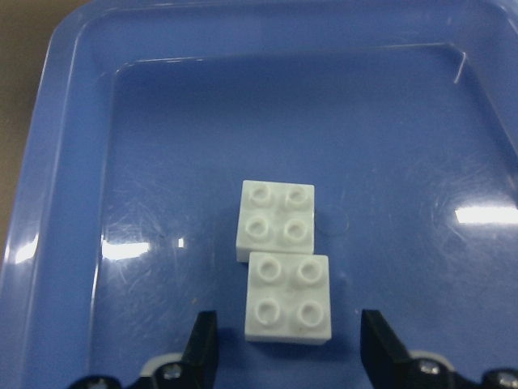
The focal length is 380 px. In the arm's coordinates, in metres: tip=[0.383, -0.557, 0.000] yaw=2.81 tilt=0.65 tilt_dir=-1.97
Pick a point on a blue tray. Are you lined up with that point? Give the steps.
Blue tray: at (48, 161)
Going straight down, the gripper lands at: (288, 330)
Offset right in the image ≈ -0.103 m
Offset up in the image ≈ 0.062 m
Image right, in the arm's axes = (cos(yaw), sin(yaw)) = (cos(2.81), sin(2.81)) = (-0.946, 0.326)
Image up, in the arm's axes = (-sin(yaw), cos(yaw)) = (-0.326, -0.946)
Move = offset right × image right + offset up × image up = -0.103 × (-0.946, 0.326) + 0.062 × (-0.326, -0.946) = (0.077, -0.092) m
Goal = tip + move = (0.383, -0.557) + (0.077, -0.092) = (0.460, -0.649) m
Length of the move = √(0.077² + (-0.092)²) = 0.120 m
Lined up (within 0.02 m)? 0.120 ≥ 0.02, so no
